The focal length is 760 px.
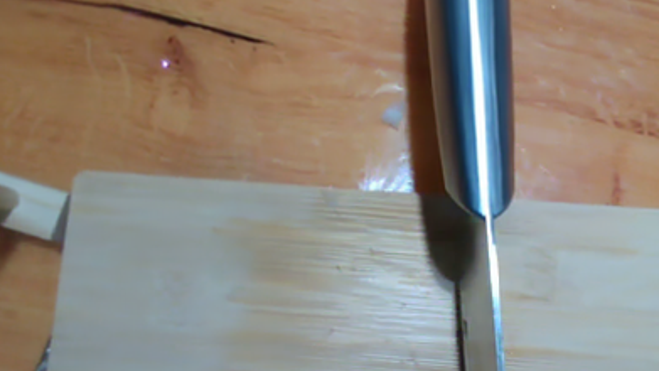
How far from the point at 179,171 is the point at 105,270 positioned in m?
0.05

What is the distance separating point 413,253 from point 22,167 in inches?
6.40

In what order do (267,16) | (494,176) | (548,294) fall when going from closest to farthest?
(494,176), (548,294), (267,16)

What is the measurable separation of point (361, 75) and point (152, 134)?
87mm

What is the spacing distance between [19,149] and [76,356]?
0.09 metres

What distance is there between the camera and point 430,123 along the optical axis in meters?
0.30

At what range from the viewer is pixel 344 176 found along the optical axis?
300mm

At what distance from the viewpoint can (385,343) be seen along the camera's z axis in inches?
10.52

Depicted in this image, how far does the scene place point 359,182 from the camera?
0.980 feet

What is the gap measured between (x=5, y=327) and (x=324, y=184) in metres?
0.14

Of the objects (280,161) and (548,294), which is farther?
(280,161)

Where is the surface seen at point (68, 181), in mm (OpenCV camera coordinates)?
(-105, -1, 312)

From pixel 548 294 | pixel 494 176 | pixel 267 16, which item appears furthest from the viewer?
pixel 267 16

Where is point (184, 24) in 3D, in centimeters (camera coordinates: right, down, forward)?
(-5.9, -6.6, 32.0)

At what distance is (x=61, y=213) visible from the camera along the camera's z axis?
0.952 ft

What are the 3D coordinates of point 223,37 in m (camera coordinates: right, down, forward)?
(-0.043, -0.060, 0.317)

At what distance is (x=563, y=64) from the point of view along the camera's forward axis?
30.1 centimetres

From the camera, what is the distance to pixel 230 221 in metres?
0.28

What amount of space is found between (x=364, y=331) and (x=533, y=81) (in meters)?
0.12

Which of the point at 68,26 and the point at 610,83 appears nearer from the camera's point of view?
the point at 610,83

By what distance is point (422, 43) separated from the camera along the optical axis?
1.011 feet

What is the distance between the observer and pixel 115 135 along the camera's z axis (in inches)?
12.33

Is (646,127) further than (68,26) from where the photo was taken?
No
